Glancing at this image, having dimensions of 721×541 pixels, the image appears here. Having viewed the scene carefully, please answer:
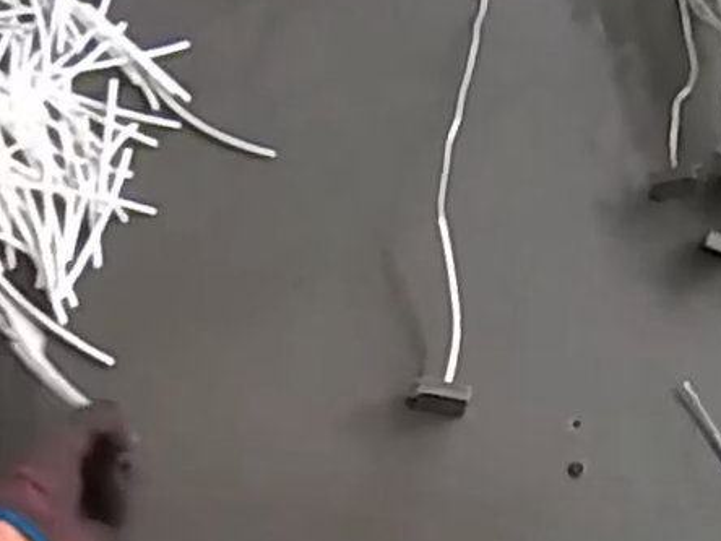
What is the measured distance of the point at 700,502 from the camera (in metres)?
0.675

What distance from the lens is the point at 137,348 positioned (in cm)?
71.8

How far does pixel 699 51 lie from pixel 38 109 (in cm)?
50.1

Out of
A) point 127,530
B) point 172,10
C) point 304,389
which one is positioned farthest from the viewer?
point 172,10

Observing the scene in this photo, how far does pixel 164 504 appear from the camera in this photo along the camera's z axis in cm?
62.3

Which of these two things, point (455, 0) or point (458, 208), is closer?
point (458, 208)

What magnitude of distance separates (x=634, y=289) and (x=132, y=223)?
0.347 metres

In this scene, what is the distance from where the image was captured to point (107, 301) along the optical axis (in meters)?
0.734

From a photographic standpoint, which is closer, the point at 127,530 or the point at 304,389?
the point at 127,530

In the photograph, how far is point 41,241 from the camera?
2.447 ft

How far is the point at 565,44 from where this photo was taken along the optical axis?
86.9cm

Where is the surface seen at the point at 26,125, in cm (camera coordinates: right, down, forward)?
(-23.6, -10.2, 78.7)

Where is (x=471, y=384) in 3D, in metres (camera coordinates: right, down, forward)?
(0.071, 0.073, 0.705)

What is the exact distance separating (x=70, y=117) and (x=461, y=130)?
0.922ft

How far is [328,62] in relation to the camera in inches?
33.51

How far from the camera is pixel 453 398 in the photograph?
688mm

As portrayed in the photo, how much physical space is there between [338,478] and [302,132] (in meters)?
0.275

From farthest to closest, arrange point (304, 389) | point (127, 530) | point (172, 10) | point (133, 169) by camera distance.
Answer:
point (172, 10)
point (133, 169)
point (304, 389)
point (127, 530)

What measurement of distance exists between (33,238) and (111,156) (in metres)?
0.082

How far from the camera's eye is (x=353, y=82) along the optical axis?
2.752 feet

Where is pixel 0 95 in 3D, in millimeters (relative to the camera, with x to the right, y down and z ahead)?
(-256, -125, 794)

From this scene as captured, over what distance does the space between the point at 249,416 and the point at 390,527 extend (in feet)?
0.375
